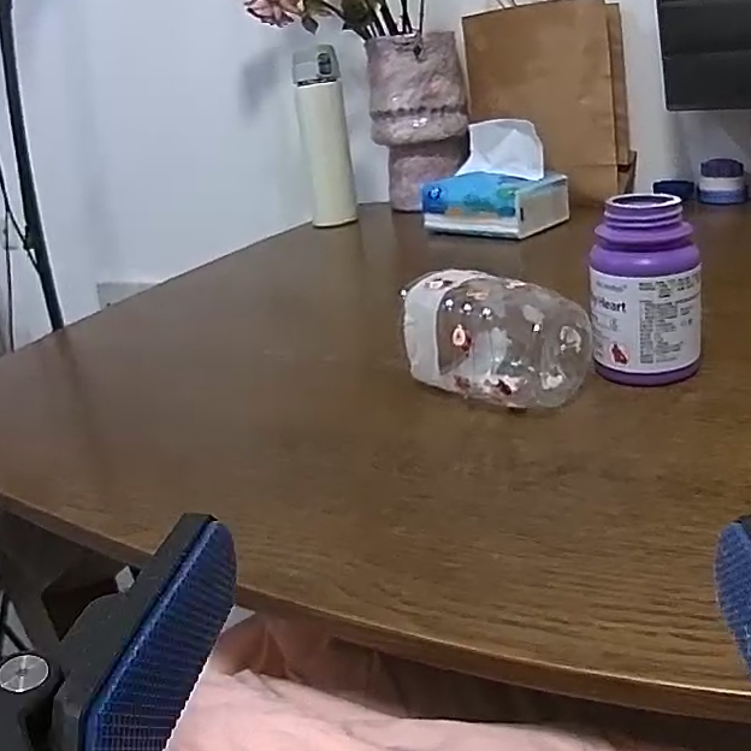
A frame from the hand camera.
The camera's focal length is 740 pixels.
- If the lamp stand at x=16, y=107 were slid sideways to the nearer side edge of the photo, which edge would it reach, right or left?
A) right
B) left
- B)
- Is the purple jar neither left of the centre nor in the exact middle of the photo?
A) no
B) yes
- B)
- Does the purple jar fall inside the left half of the frame?
A) no
B) yes
- A)
